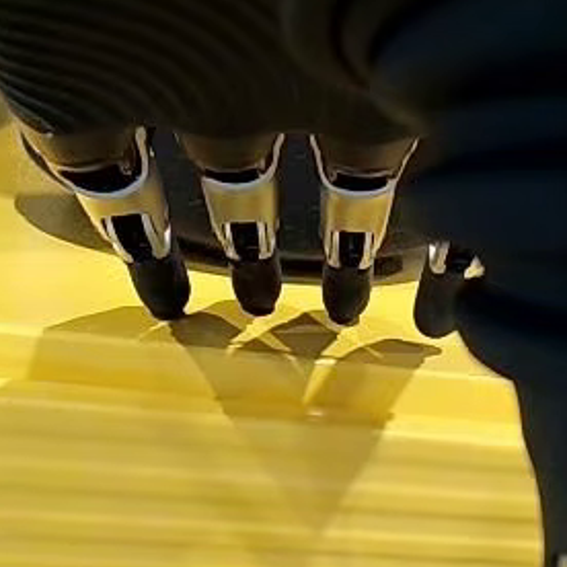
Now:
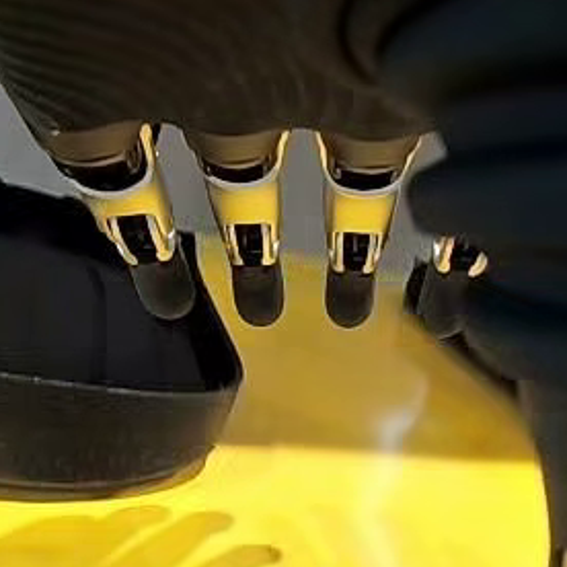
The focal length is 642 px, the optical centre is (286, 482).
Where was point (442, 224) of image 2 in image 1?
on the gripper
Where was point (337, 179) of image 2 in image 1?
on the gripper
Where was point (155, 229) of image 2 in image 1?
on the gripper
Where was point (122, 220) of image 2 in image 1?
on the gripper
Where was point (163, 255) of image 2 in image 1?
on the gripper
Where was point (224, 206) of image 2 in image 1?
on the gripper
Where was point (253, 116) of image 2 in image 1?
on the gripper
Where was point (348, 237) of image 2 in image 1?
on the gripper
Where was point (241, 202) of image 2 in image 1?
on the gripper
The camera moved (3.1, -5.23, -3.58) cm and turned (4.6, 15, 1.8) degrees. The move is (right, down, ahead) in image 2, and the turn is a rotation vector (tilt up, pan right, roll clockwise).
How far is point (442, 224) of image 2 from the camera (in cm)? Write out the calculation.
Match in image 1: it moves with the camera, so can't triangulate
Depth by eye ≈ 6.5 cm
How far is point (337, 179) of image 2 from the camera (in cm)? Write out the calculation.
Match in image 1: it moves with the camera, so can't triangulate
Depth by eye ≈ 14.9 cm
